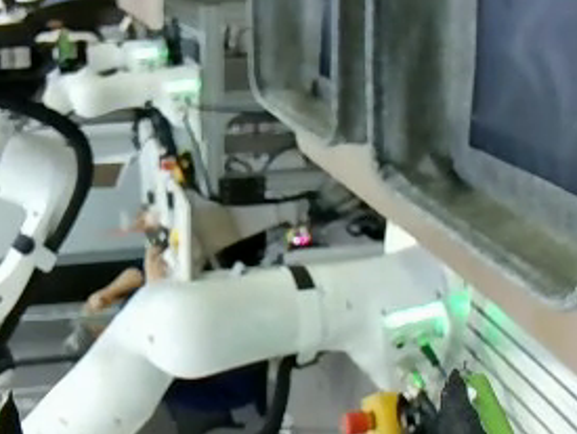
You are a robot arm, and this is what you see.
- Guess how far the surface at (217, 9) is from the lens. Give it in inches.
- 86.8 inches.
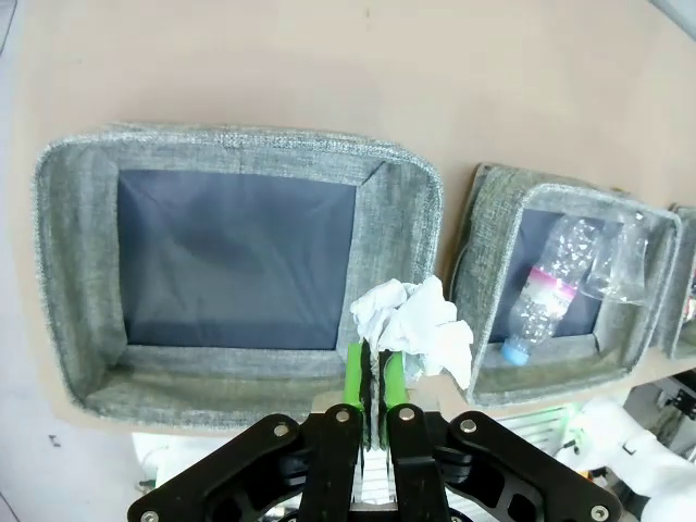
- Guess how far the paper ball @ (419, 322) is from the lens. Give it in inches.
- 5.9 inches.
